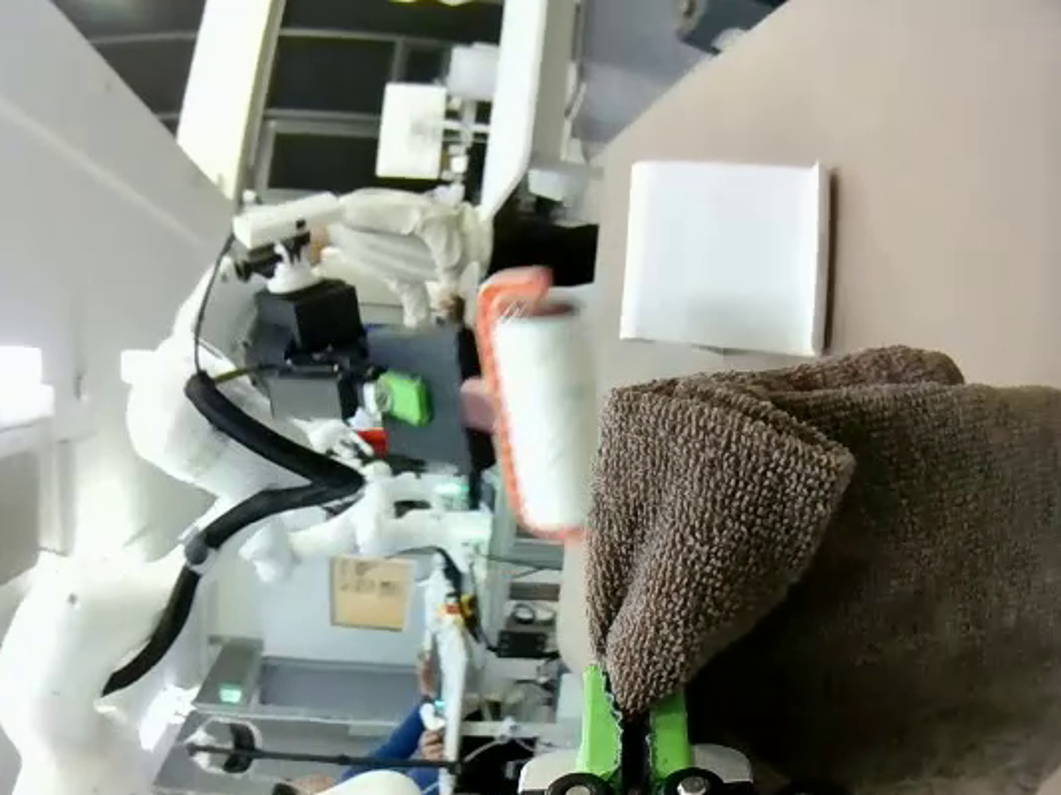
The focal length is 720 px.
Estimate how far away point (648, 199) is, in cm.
37.6
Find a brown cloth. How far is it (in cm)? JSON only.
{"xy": [861, 545], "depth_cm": 11.9}
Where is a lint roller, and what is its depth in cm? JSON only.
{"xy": [533, 340], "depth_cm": 28.7}
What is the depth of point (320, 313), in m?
0.432
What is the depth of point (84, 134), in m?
2.589
